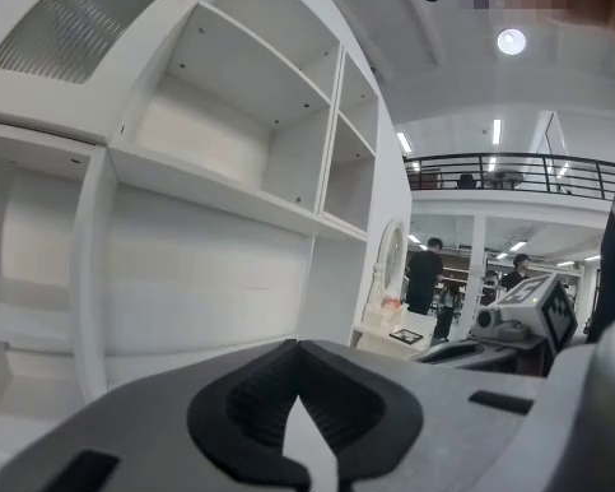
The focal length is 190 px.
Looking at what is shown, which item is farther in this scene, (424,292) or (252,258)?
(424,292)

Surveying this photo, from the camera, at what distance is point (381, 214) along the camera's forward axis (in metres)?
1.400

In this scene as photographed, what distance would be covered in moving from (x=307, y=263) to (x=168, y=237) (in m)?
0.540

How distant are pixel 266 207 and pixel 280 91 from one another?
321 mm

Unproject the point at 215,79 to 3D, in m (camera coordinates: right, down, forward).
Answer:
(-0.232, -0.434, 0.376)

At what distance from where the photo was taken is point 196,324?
485 mm

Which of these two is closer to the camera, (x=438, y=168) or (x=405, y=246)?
(x=405, y=246)

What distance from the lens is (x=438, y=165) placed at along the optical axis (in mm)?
3726

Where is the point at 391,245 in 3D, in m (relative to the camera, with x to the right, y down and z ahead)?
(0.776, -0.008, 1.704)

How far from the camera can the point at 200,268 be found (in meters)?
0.490

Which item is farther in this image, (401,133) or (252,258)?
(401,133)

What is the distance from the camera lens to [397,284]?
6.085ft

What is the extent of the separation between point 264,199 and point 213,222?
0.256 metres

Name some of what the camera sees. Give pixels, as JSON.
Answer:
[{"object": "round ceiling lamp", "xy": [512, 41]}, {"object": "railed balcony", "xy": [503, 168]}]

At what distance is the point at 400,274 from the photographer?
1.923 metres

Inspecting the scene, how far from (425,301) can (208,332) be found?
10.415 ft

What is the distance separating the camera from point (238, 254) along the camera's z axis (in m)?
0.578

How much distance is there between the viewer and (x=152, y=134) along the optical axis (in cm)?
34.6
